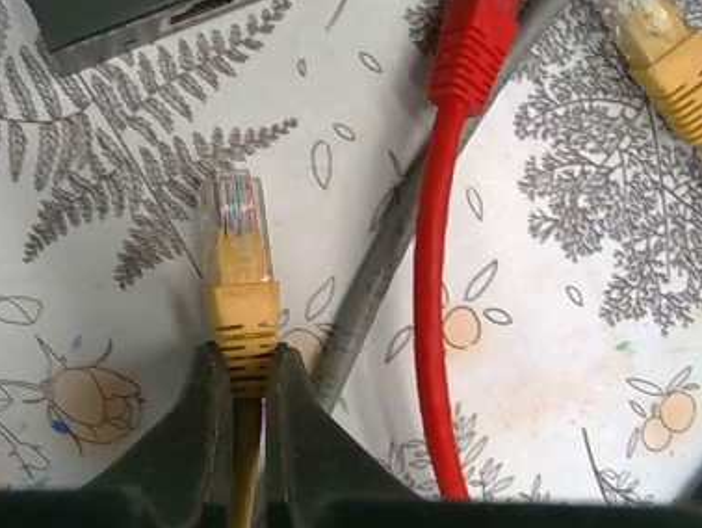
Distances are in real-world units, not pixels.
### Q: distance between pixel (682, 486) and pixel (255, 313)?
4.7 in

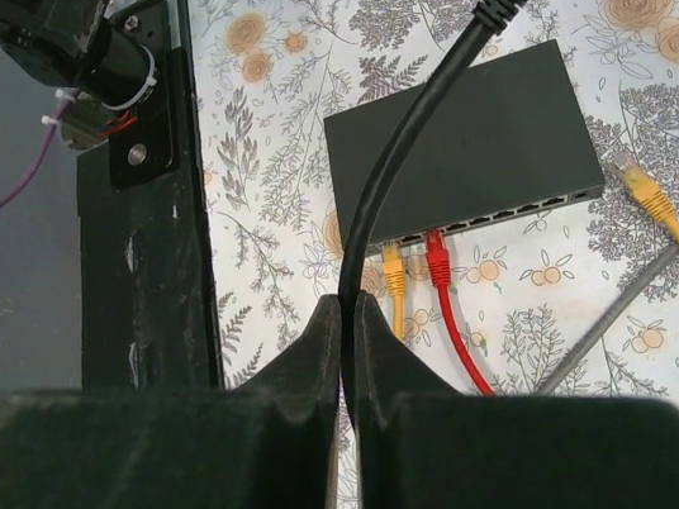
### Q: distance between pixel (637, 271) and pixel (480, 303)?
3.5 in

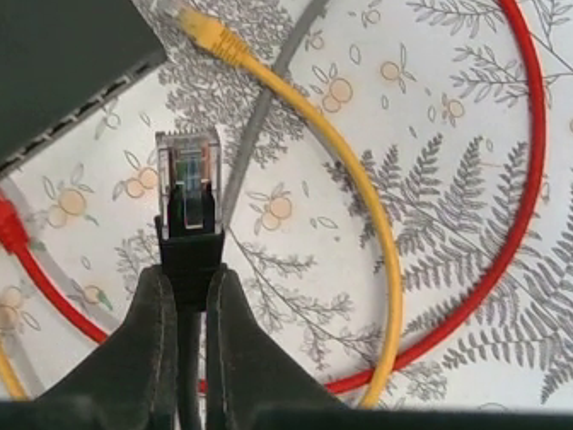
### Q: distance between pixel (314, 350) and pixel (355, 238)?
2.1 in

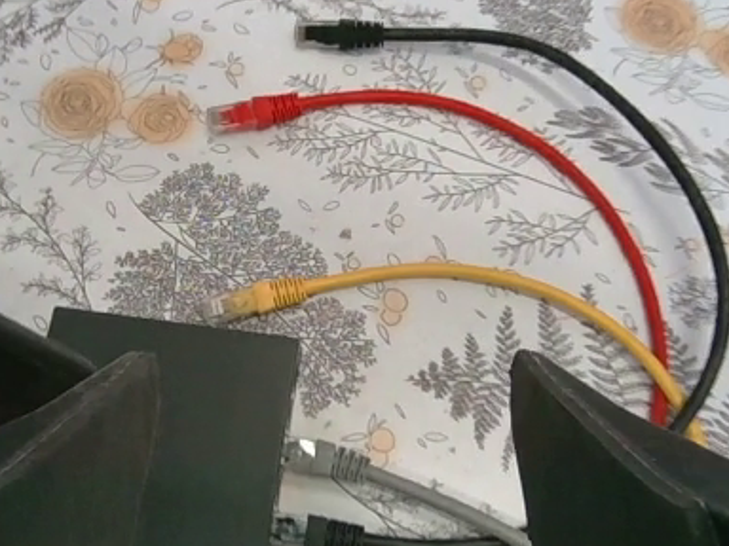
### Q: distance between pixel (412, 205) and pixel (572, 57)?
4.1 in

